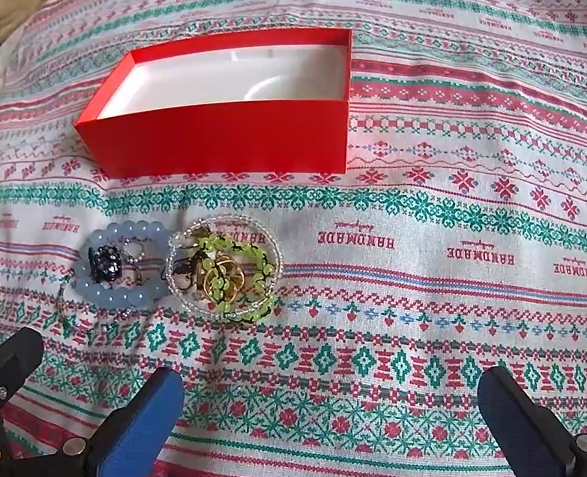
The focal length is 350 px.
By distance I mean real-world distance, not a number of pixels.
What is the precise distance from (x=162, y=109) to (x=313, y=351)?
0.519 feet

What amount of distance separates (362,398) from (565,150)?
0.246m

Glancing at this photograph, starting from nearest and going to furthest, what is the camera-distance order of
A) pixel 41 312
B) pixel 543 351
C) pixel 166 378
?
pixel 166 378 < pixel 543 351 < pixel 41 312

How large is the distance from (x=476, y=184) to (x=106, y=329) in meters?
0.240

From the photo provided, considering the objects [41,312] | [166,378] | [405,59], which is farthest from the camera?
[405,59]

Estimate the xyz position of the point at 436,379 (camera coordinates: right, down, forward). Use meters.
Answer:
(0.067, 0.066, 0.146)

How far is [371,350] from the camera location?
0.518 feet

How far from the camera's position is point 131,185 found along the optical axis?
0.780 ft

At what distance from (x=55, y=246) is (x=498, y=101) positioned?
14.07 inches

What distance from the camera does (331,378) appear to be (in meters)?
0.147

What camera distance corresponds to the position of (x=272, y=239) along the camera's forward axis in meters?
0.199

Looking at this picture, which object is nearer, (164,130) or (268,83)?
(164,130)

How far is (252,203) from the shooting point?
0.206m

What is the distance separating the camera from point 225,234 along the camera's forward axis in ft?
0.675

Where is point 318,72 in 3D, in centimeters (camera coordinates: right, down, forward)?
(1.4, -11.4, 22.2)

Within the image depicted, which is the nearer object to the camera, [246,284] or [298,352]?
[298,352]

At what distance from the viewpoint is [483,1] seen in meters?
0.312

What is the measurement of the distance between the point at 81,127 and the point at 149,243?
96 mm

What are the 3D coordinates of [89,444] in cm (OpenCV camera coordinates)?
(-5.2, 4.8, 6.4)

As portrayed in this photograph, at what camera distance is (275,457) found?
5.04 inches

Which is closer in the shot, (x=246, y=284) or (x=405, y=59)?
(x=246, y=284)

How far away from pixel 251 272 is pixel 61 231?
154 mm

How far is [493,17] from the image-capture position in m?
0.306
